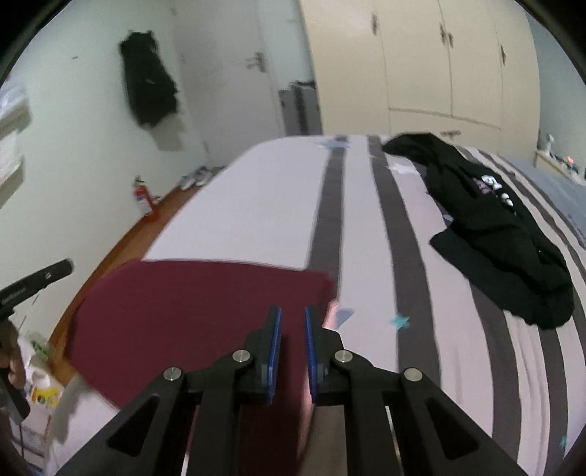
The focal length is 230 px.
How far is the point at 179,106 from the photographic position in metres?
1.577

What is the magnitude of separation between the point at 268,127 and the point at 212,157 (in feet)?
2.270

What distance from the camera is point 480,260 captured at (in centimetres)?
21.8

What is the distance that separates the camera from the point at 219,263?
22.6 cm

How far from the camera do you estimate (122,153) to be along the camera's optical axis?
1.170 metres

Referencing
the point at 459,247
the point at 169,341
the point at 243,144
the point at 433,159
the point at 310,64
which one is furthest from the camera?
the point at 243,144

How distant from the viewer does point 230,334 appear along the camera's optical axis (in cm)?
16.6

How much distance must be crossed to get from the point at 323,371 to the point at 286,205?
0.336 meters

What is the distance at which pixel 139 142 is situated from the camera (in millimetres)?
1294

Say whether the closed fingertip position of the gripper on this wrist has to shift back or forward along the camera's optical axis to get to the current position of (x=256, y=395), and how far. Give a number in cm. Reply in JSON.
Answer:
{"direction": "back", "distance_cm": 6.6}

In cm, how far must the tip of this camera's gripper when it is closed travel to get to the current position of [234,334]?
6.5

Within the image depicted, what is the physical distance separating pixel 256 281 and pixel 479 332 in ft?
0.759

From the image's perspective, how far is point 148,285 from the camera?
0.213 metres

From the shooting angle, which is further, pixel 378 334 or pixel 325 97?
pixel 325 97

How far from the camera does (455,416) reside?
4.1 centimetres

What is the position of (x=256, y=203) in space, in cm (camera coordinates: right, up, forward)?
(-6.7, 9.2, 40.7)

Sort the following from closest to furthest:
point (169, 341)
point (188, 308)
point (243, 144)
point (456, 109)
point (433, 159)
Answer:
point (169, 341) → point (188, 308) → point (433, 159) → point (456, 109) → point (243, 144)

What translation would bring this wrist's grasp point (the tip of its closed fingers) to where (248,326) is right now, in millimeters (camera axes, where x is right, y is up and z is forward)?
(-36, -20, 40)

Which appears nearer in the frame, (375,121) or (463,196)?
(463,196)

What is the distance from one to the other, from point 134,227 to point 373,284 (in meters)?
1.726

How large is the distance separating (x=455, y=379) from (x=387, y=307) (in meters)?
0.104

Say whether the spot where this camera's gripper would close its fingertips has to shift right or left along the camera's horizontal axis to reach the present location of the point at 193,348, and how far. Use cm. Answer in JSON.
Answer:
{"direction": "left", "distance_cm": 8.2}

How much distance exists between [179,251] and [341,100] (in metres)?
1.186

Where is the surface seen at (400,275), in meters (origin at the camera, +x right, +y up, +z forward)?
(0.121, -0.025, 0.236)

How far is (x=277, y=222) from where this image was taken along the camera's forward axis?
0.350m

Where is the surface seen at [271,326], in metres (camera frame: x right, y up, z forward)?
(-0.010, -0.032, 0.097)

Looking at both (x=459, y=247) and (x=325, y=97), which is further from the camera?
(x=325, y=97)
